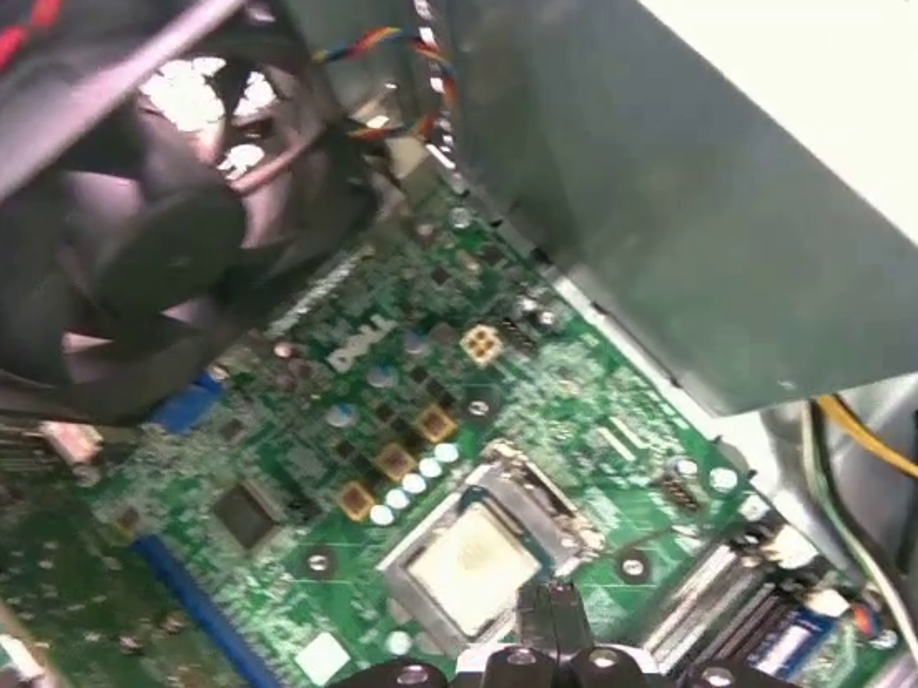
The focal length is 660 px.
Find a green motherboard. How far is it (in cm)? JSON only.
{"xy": [431, 442], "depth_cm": 22.6}
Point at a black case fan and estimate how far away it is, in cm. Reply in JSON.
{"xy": [172, 170], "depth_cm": 13.0}
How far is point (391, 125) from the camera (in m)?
0.217
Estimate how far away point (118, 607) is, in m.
0.182
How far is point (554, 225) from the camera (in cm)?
21.8
